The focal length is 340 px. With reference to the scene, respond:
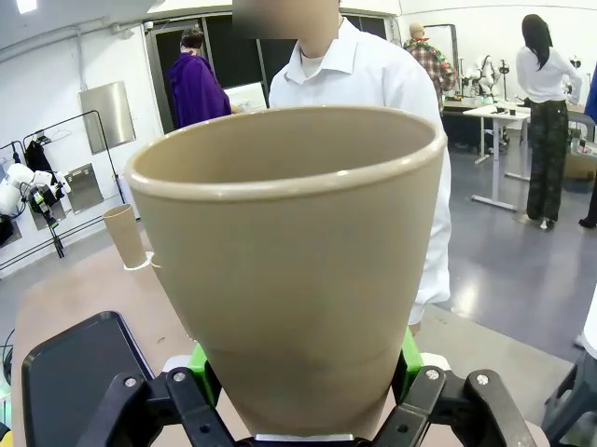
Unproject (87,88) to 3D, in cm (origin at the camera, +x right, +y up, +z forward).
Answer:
(-250.3, 167.5, 308.2)

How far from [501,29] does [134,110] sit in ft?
18.184

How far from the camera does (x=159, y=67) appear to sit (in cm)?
359.1

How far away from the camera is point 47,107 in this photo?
110.99 inches

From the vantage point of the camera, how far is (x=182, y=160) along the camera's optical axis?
10.2cm

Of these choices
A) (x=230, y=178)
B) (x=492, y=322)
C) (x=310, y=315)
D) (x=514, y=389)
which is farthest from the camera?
(x=492, y=322)

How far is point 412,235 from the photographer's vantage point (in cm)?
6.8

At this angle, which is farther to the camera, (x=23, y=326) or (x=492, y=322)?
(x=492, y=322)

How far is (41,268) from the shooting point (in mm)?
2950

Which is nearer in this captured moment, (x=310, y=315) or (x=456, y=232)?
(x=310, y=315)

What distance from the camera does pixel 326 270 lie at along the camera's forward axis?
0.204 ft

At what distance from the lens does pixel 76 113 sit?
3.083 m

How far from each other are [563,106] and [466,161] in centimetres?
235.6

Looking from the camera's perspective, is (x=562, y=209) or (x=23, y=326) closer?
(x=23, y=326)

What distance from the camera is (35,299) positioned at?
73.0cm

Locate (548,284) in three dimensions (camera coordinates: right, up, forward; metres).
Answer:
(1.577, -0.333, 1.782)

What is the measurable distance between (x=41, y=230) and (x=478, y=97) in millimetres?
5927

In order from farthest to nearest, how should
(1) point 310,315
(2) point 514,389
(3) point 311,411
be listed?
1. (2) point 514,389
2. (3) point 311,411
3. (1) point 310,315

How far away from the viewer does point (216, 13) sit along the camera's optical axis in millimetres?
3753

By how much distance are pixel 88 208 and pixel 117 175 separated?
0.531 meters

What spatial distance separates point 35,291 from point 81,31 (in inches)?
142.27

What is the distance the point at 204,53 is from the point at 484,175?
12.667ft

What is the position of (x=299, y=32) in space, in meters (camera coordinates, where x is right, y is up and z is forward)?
(-0.009, 0.390, 0.577)
